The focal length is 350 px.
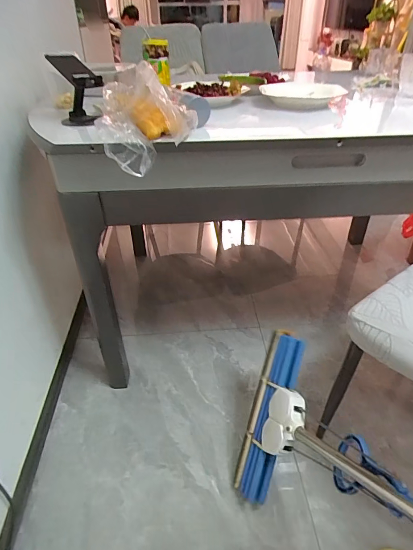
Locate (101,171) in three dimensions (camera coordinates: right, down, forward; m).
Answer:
(-0.194, -0.190, 0.649)

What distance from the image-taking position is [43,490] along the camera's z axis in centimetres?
82.5

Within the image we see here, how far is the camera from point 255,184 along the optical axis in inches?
27.68

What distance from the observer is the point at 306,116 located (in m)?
0.80

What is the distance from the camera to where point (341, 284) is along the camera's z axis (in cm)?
154.1

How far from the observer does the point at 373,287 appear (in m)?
1.53

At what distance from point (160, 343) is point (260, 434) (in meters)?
0.50

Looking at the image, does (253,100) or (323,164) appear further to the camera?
(253,100)

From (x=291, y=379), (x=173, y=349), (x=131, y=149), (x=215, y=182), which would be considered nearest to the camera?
(x=131, y=149)

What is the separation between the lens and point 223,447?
90.9 cm

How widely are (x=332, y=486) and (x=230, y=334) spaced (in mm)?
529

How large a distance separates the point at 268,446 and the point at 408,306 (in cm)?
40.9

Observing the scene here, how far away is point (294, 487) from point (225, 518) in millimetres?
175

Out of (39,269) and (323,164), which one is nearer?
(323,164)

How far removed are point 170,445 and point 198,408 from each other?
0.12 m

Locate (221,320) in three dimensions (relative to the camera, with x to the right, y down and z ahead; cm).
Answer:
(5.3, 16.2, 126.5)

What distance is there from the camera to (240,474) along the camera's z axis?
0.81 meters

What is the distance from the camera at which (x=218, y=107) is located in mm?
802

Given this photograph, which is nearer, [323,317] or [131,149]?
[131,149]

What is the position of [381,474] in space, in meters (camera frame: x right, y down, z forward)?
(0.278, 0.317, 0.562)

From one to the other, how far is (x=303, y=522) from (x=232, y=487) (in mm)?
167

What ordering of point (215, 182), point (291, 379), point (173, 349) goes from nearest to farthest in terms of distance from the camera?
1. point (215, 182)
2. point (291, 379)
3. point (173, 349)

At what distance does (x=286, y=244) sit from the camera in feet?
6.15
